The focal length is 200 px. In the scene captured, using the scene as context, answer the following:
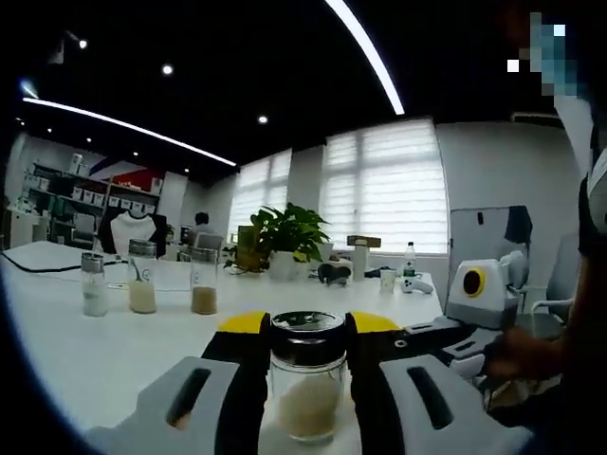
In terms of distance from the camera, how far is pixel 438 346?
0.433 feet

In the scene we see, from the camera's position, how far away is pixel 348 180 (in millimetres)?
2638

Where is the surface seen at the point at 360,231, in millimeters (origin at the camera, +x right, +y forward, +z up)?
(632, 2424, -71)

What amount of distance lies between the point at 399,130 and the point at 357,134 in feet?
2.12

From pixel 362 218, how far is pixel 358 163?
0.78 meters

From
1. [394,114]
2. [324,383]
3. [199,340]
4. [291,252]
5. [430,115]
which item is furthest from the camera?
[394,114]

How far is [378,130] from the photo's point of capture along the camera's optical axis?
2456 millimetres

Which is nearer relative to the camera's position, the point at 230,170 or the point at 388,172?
the point at 388,172

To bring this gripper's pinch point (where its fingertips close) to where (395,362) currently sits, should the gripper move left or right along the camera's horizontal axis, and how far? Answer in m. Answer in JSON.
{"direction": "right", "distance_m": 0.032}

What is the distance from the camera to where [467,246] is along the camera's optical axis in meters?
1.46

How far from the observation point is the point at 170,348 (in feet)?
0.54

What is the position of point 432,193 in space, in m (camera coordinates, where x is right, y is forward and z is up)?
(1.396, 1.937, 0.365)

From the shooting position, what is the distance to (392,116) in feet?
7.72

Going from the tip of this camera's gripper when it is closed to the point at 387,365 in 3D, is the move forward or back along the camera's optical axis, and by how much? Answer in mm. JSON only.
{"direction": "back", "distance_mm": 72}

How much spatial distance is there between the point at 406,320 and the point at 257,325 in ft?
1.29

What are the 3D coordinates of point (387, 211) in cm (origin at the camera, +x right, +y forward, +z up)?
(92.4, 225.4, 16.9)

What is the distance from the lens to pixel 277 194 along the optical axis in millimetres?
3393

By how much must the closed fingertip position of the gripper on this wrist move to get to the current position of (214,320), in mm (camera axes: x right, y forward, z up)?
(-164, 168, -116)

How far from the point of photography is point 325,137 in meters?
2.97

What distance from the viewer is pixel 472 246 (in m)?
1.42

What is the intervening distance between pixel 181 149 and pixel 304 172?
3096mm

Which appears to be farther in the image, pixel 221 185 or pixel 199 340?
pixel 221 185

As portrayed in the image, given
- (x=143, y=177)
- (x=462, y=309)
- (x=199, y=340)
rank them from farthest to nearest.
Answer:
(x=143, y=177) → (x=199, y=340) → (x=462, y=309)

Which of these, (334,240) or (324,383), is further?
(334,240)

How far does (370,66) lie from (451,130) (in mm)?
1262

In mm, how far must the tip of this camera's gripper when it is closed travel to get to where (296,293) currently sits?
530

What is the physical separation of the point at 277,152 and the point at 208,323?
12.105 feet
